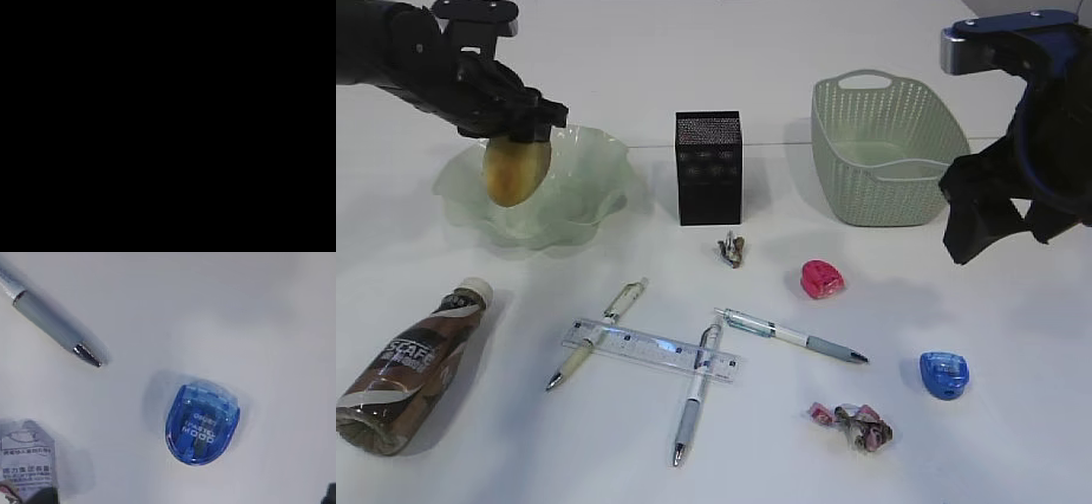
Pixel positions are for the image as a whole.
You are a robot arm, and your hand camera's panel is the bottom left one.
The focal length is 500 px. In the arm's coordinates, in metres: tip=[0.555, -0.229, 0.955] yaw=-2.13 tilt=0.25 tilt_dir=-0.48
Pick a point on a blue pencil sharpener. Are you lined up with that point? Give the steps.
Blue pencil sharpener: pixel (201, 423)
Spot straight below the gripper: (188, 391)
Offset right in the picture ≈ 0.008 m
Offset up in the picture ≈ -0.016 m
Picture right, in the arm's axes = (cos(yaw), sin(yaw)) = (cos(-2.13), sin(-2.13)) = (-0.531, -0.848)
Picture up, in the arm's axes = (-sin(yaw), cos(yaw)) = (0.848, -0.531)
Move = offset right · picture right + offset up · picture up = 0.008 · (-0.531, -0.848) + (-0.016) · (0.848, -0.531) = (-0.018, 0.002) m
Goal = tip + move = (0.555, -0.229) + (-0.018, 0.002) = (0.537, -0.227) m
Length of the move = √((-0.018)² + 0.002²) = 0.018 m
Lined up (within 0.02 m)? 0.018 < 0.02, so yes
